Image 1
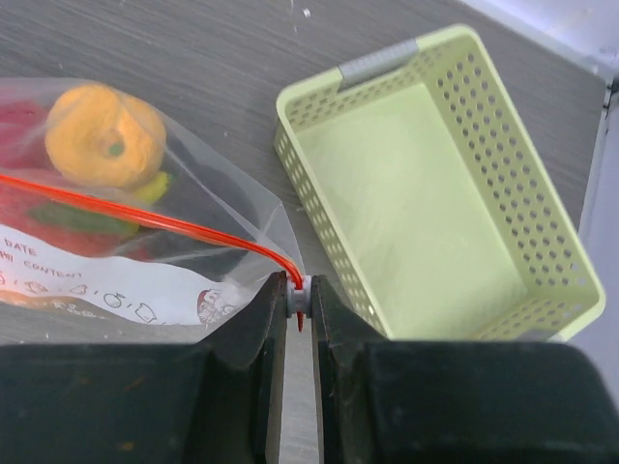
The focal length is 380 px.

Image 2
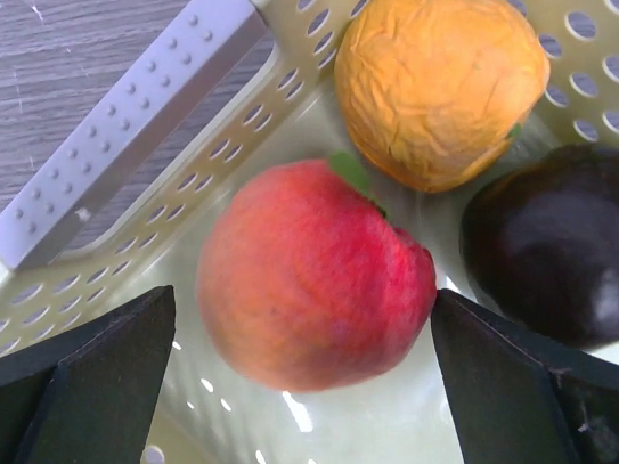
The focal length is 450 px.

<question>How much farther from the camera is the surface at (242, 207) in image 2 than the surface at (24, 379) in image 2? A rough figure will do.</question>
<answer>roughly 6 centimetres</answer>
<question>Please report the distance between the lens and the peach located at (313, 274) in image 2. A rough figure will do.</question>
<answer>roughly 11 centimetres</answer>
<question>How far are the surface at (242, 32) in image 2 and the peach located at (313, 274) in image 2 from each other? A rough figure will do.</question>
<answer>roughly 6 centimetres</answer>
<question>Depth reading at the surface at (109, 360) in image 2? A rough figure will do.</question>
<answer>roughly 10 centimetres</answer>
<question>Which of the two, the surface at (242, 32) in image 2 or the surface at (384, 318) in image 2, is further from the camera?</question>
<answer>the surface at (384, 318) in image 2</answer>
